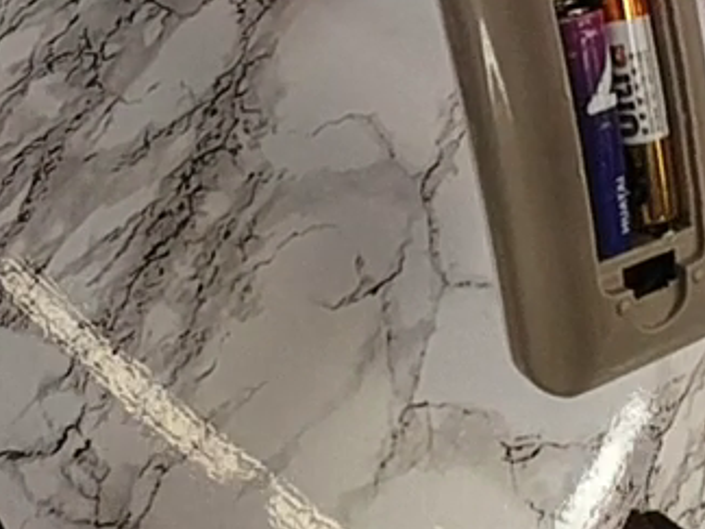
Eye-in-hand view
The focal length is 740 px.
[INFO] sensor-to-point (510, 453) distance: 220 mm
[INFO] point (286, 318) z-depth: 224 mm
[INFO] point (647, 140) camera depth: 118 mm
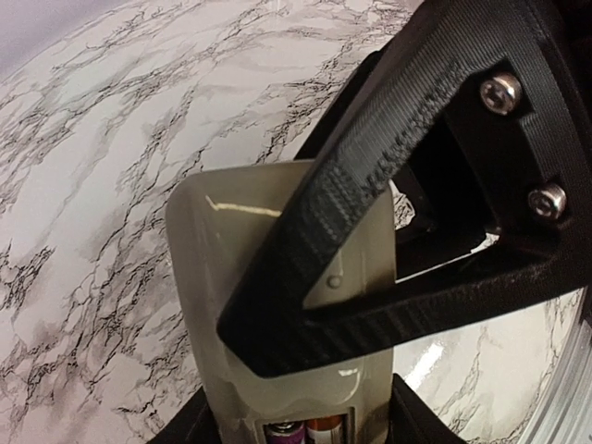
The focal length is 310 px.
[INFO] sensor-to-point (163, 376) distance: 175 mm
[INFO] point (223, 383) z-depth: 63 mm
[INFO] point (134, 324) camera depth: 186 mm
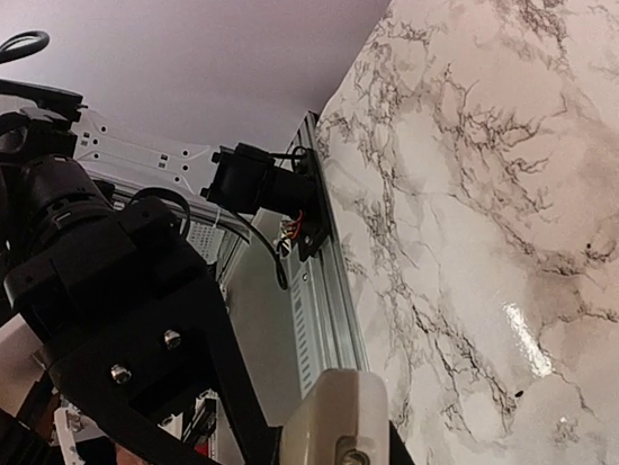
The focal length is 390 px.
[INFO] sensor-to-point (0, 103) distance: 299 mm
[INFO] point (109, 63) z-depth: 578 mm
[INFO] point (604, 395) camera depth: 138 mm
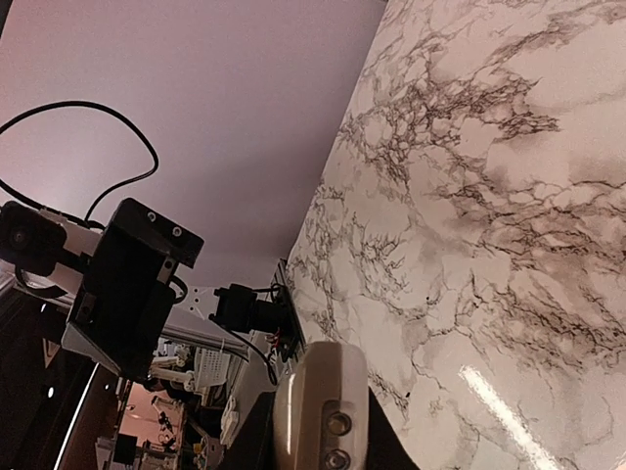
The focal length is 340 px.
[INFO] sensor-to-point (423, 394) distance: 255 mm
[INFO] point (573, 174) z-depth: 175 mm
[INFO] point (108, 285) camera depth: 203 mm
